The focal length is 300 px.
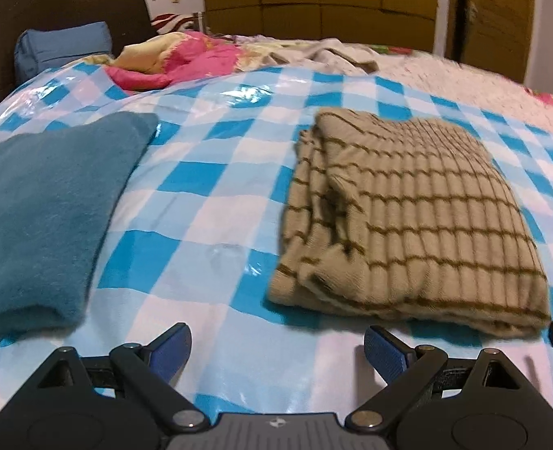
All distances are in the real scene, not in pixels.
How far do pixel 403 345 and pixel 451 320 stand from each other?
0.070 metres

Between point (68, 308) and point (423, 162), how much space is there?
0.264m

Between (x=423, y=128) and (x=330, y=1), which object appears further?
(x=330, y=1)

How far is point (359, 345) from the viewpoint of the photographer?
15.5 cm

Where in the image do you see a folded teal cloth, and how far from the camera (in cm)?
[26,224], 15.8 cm

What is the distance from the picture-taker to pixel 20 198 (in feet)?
0.564

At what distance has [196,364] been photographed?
5.76 inches

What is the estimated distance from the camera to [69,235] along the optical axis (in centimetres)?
17.1

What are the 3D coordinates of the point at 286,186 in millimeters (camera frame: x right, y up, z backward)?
(9, 34, -267)

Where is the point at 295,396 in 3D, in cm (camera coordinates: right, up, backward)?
(0.9, -8.3, -13.2)

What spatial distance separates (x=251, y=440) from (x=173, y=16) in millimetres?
1713

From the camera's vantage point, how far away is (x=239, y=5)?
5.716 ft

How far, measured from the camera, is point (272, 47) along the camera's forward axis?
3.018 feet

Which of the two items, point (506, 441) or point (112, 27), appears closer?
point (506, 441)

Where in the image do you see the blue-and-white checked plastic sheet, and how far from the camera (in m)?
[209,228], 0.229 m

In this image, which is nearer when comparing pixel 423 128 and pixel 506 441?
pixel 506 441

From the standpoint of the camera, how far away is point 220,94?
0.436 m

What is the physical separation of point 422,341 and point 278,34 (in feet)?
7.259

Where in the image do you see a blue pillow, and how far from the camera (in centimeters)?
(61,51), 58.0 centimeters

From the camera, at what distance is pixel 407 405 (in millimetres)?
60
